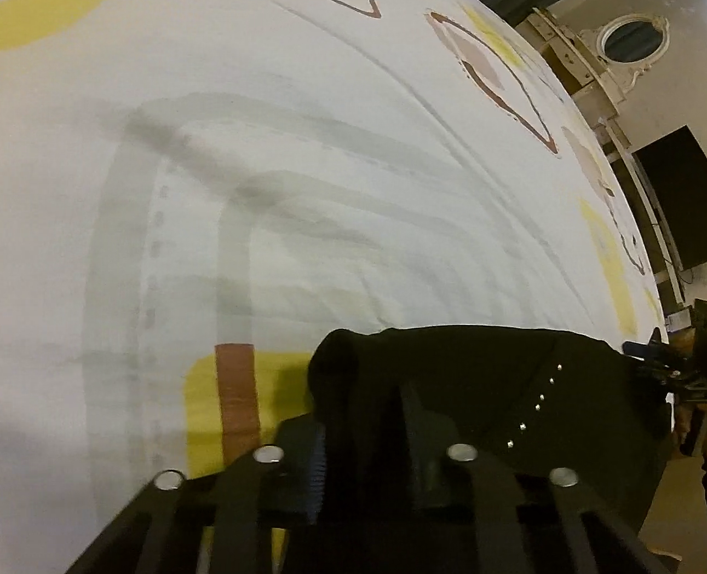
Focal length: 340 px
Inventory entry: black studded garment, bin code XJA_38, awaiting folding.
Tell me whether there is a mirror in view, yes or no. Yes, there is a mirror in the background.
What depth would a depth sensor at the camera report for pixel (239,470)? 7.0 centimeters
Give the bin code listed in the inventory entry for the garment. The bin code is XJA_38.
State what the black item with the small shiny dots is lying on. The black item is lying on a white patterned sheet.
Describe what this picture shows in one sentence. A black fabric item with a row of small shiny studs lies on a white sheet printed with yellow, brown and grey shapes, with dark gripper fingers in the foreground and furniture with an oval mirror in the background.
